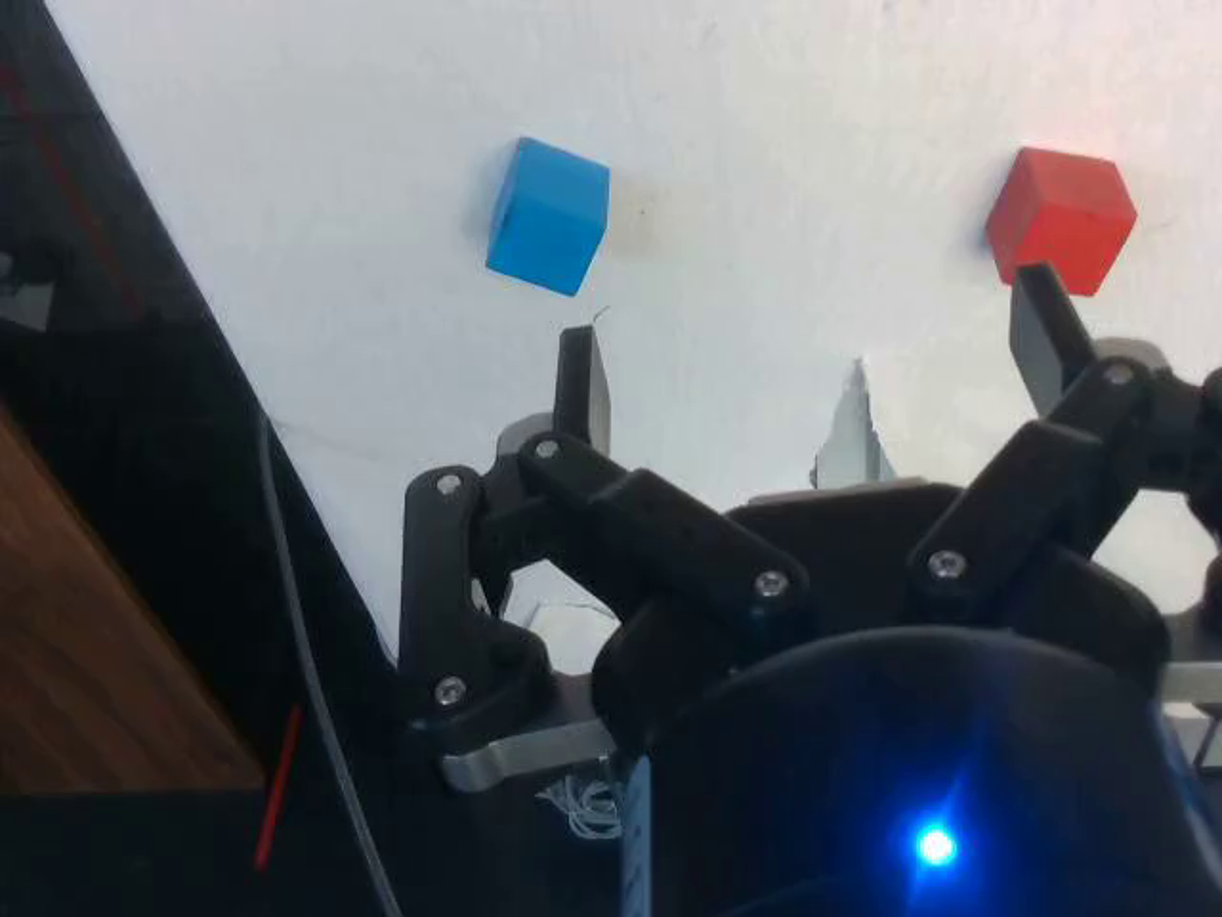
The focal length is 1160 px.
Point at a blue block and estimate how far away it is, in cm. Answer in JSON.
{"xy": [548, 220], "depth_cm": 56.2}
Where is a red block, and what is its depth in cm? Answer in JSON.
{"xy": [1062, 211], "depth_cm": 54.8}
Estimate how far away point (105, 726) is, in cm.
111.6
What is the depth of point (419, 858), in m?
1.195
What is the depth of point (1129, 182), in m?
0.592
